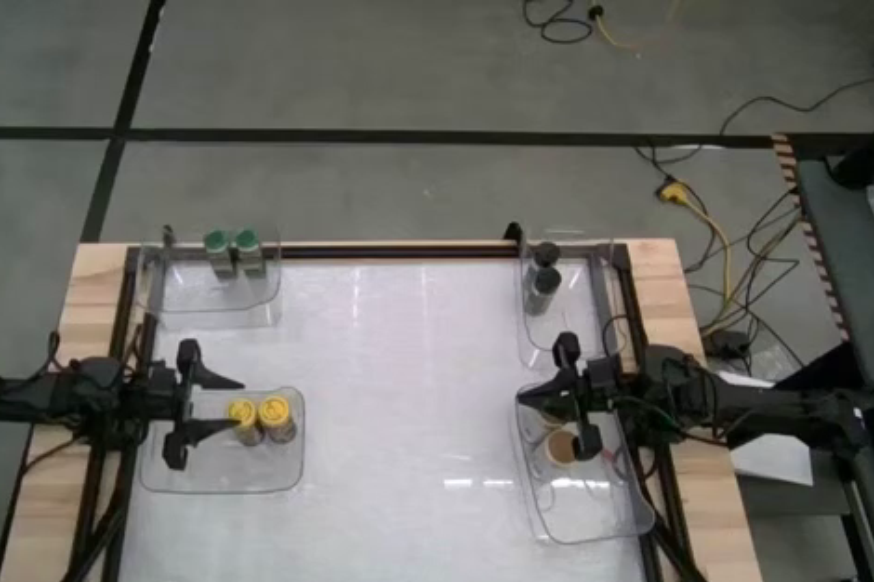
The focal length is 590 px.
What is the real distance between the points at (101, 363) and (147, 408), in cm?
9.3
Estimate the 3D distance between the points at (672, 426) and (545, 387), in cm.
20.9
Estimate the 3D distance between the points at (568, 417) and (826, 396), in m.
0.354
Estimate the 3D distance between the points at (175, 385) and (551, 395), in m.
0.560
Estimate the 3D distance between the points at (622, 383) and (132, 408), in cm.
70.5
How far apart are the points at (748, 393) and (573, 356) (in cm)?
24.3
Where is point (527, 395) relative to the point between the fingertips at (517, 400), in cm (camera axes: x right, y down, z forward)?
1.2, -0.9, -0.5
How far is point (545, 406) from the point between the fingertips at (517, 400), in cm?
4.1
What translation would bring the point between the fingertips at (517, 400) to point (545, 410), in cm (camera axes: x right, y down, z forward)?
4.2, 1.4, -0.1
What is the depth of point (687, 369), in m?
0.784
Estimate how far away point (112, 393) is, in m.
0.796
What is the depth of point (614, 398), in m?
0.801
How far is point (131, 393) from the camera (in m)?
0.851
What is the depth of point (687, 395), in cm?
82.6
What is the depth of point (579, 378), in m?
0.880
